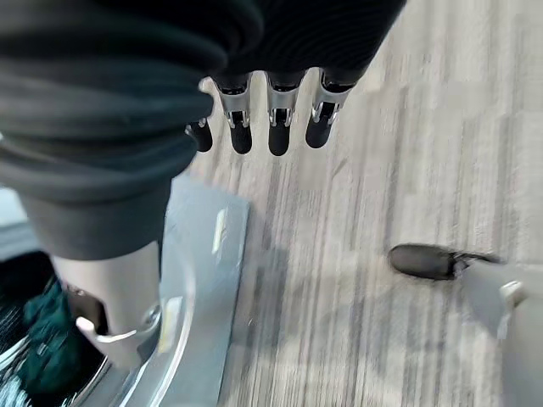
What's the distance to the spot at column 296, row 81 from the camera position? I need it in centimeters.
Around 11.9 cm.
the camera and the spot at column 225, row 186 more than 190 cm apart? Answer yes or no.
No.
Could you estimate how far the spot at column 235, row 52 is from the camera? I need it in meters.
Around 0.071 m.
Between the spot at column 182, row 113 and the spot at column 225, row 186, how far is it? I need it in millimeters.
Around 743 mm.
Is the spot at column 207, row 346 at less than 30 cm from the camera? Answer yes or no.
No.
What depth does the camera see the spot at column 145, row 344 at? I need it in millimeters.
Around 84 mm.
